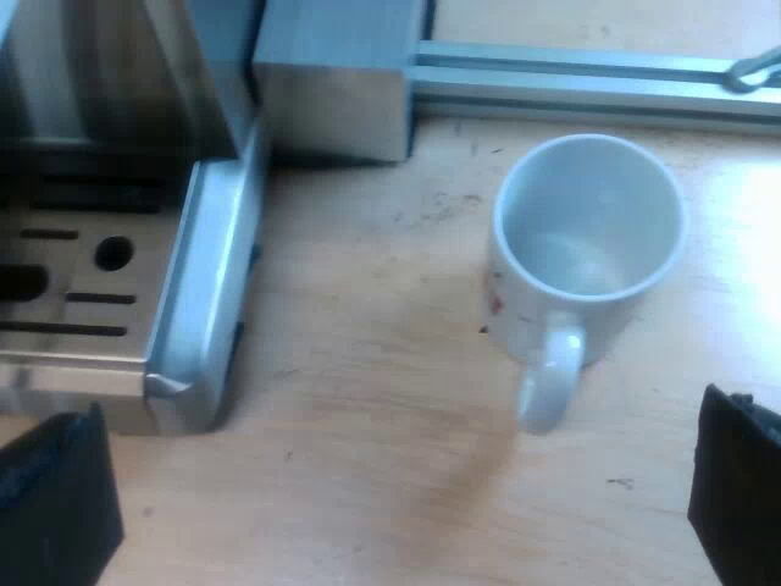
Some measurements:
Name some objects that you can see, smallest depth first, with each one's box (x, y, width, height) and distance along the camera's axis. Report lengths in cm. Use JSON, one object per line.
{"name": "metal box", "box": [253, 0, 175, 161], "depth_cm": 37.9}
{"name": "silver espresso machine", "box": [0, 0, 265, 433], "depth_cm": 38.6}
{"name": "white mug", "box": [483, 134, 204, 299], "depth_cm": 38.8}
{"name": "aluminum rail", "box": [409, 40, 372, 94], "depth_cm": 43.4}

